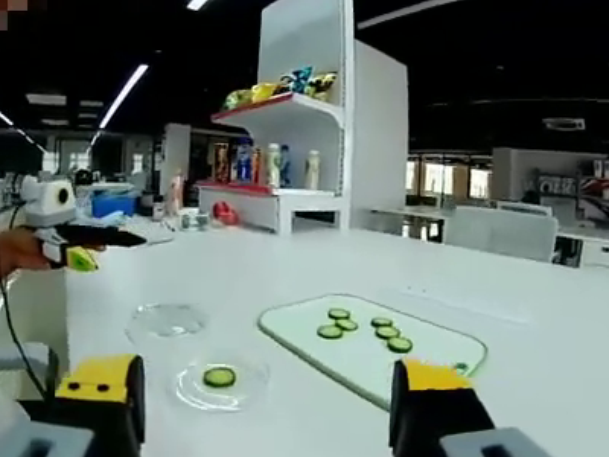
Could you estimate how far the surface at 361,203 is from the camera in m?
3.06
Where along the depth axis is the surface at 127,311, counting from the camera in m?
0.40
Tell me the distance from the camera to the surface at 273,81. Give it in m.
1.69
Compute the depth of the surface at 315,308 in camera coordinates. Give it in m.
0.49
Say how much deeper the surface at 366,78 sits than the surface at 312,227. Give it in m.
1.62
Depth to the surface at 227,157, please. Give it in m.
1.58
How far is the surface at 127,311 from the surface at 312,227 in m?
1.06
